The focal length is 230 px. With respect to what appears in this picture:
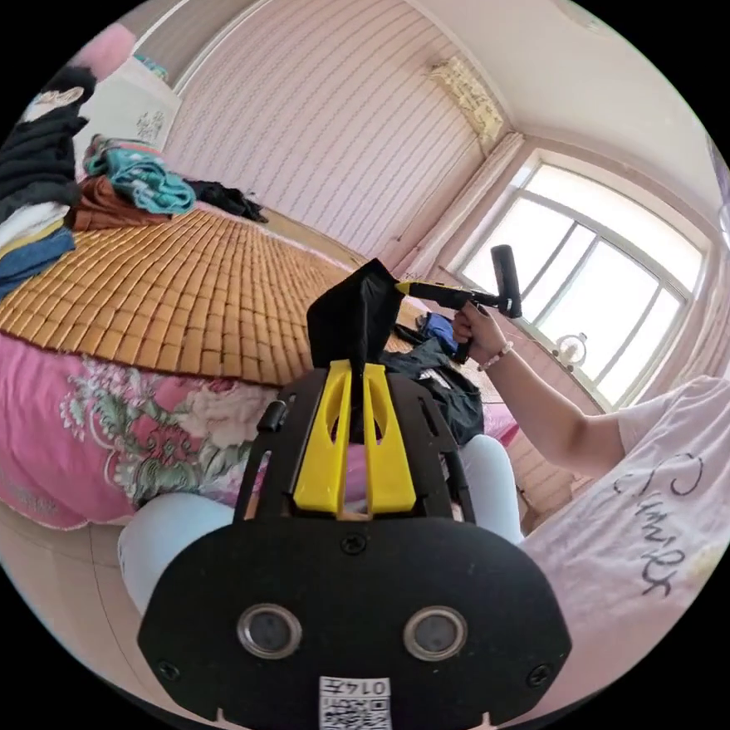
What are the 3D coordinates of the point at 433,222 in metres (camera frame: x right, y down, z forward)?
(1.015, -2.074, 2.977)

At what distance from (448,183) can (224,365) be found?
12.169 ft

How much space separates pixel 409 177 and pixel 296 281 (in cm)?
278.9

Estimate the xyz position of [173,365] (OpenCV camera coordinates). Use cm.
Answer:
(-27.1, 0.1, 26.5)

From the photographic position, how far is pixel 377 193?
8.187ft

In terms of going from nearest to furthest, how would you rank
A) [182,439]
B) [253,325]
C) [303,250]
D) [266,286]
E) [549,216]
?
[182,439] → [253,325] → [266,286] → [303,250] → [549,216]

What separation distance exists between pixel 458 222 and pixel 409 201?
29.11 inches

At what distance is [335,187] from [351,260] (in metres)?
1.189

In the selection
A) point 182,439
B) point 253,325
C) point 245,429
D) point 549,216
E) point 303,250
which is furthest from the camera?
point 549,216

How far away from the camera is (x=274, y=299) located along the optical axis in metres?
0.599

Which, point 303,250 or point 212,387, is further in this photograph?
point 303,250

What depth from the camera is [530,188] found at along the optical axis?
7.606 feet

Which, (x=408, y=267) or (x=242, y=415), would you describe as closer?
(x=242, y=415)

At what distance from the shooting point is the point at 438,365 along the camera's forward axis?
3.059 feet

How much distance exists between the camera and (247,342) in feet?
1.320

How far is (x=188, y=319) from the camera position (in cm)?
34.6

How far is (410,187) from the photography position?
99.72 inches

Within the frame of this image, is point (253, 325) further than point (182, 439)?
Yes

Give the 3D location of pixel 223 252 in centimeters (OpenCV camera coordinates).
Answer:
(-47.2, -37.5, 64.4)

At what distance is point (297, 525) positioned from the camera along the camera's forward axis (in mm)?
50

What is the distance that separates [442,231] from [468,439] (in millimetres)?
3026

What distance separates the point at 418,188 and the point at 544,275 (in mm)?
1987

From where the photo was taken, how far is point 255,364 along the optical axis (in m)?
0.373
